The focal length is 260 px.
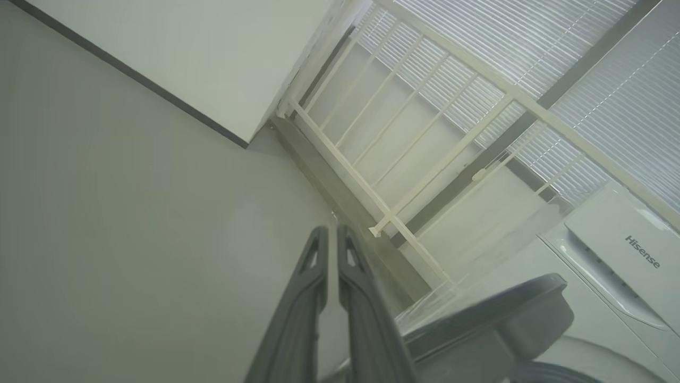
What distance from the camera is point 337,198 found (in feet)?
4.932

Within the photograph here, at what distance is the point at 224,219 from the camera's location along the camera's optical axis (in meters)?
1.001

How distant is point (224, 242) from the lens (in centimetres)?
91.7

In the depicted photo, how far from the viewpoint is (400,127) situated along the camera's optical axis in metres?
1.319

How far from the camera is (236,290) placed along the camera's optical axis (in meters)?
0.807

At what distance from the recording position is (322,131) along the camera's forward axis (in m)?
1.563

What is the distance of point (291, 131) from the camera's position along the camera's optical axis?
170.0 cm

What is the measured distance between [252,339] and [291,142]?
45.73 inches

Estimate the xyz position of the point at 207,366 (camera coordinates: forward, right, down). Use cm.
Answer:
(60.1, -31.4, 43.2)

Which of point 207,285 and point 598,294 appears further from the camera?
point 207,285

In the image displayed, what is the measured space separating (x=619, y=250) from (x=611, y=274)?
0.036m

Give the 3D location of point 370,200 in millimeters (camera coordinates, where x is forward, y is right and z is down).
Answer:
(1418, 169, 83)

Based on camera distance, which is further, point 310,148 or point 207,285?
point 310,148

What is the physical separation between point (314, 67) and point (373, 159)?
0.685 meters

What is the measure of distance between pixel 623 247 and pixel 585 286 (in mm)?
76

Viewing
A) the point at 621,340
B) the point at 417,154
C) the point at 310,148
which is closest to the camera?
the point at 621,340

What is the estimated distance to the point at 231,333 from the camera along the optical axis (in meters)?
0.696

